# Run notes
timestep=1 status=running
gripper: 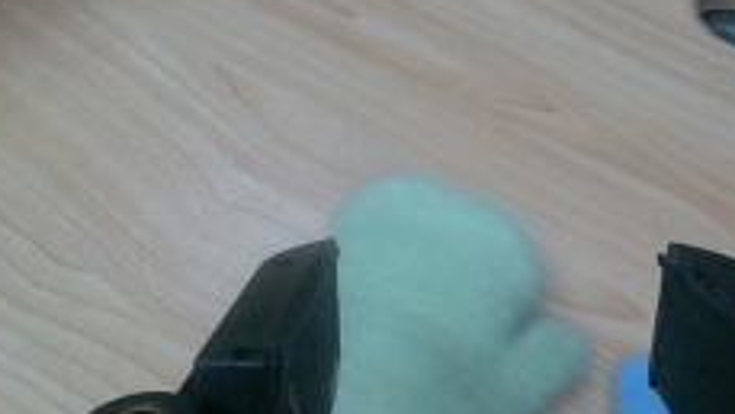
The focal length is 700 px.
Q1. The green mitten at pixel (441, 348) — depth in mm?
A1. 197

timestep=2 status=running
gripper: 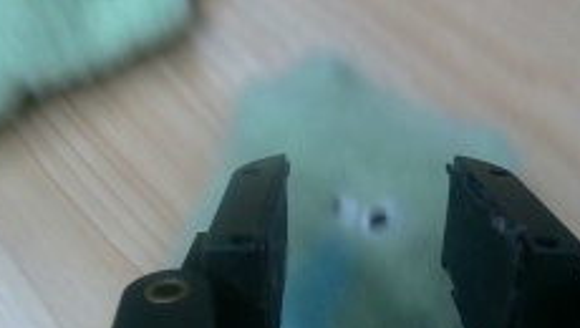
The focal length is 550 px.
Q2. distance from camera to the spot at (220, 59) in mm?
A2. 165

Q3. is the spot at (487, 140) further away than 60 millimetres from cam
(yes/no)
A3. yes

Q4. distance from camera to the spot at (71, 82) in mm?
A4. 161

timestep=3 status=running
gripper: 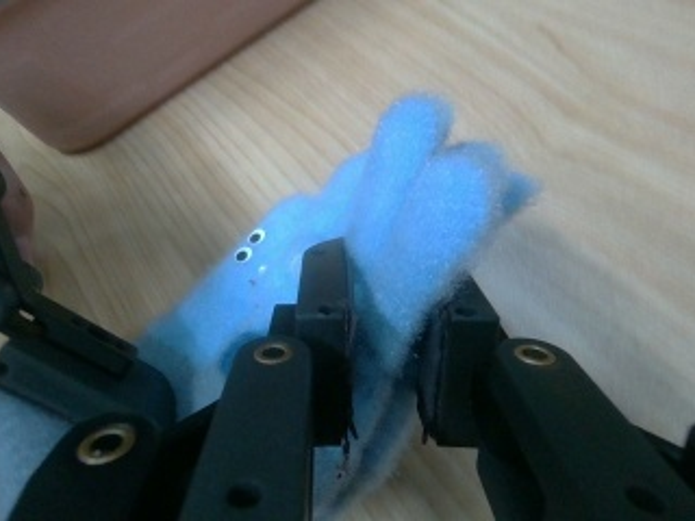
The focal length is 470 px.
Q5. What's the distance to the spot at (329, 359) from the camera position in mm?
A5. 74

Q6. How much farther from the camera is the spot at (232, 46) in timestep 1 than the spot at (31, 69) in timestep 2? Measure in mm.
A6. 156

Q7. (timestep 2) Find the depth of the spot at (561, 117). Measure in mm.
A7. 152

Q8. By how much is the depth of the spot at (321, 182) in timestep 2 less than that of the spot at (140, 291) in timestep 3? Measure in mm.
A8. 78

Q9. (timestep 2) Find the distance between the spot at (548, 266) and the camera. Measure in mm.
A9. 63

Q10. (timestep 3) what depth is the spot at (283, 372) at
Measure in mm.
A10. 65

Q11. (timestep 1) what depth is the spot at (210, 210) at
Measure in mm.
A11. 251

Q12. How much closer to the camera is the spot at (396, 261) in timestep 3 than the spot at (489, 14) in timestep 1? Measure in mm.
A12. 222

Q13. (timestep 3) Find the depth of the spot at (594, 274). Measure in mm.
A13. 143

